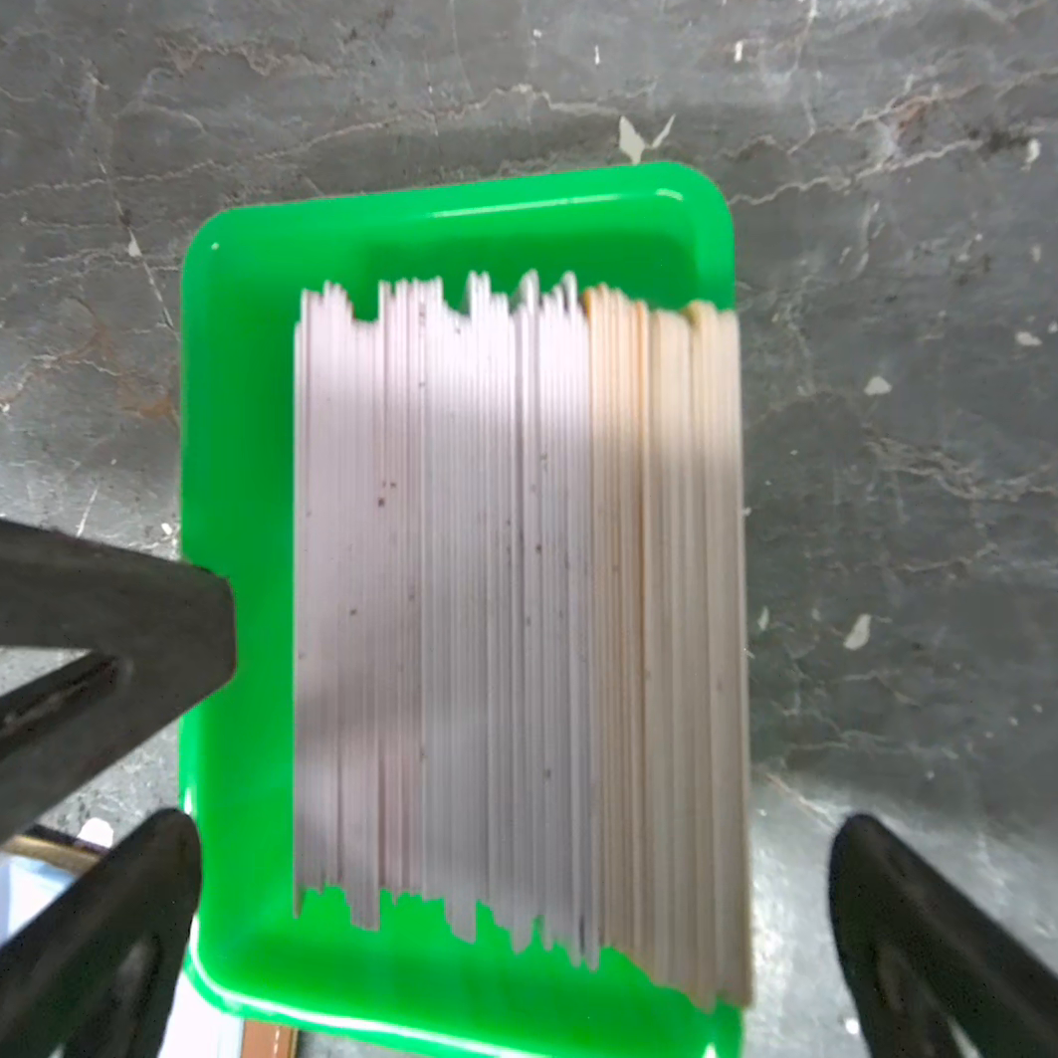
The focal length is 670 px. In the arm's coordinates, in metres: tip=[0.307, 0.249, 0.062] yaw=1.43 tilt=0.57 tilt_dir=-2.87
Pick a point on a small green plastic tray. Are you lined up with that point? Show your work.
Small green plastic tray: at (633, 226)
Where the gripper would land: (507, 845)
Error right in the picture ≈ 0.017 m
Error up in the picture ≈ 0.085 m
Picture right, in the arm's axes = (cos(yaw), sin(yaw)) = (cos(1.43), sin(1.43)) = (0.140, 0.990)
Picture up, in the arm's axes = (-sin(yaw), cos(yaw)) = (-0.990, 0.140)
Move = error right × picture right + error up × picture up = 0.017 × (0.140, 0.990) + 0.085 × (-0.990, 0.140) = (-0.082, 0.029) m
Target = tip + move = (0.307, 0.249) + (-0.082, 0.029) = (0.225, 0.278) m
Distance to move = √((-0.082)² + 0.029²) = 0.087 m
Lined up (within 0.02 m)? 0.087 ≥ 0.02, so no
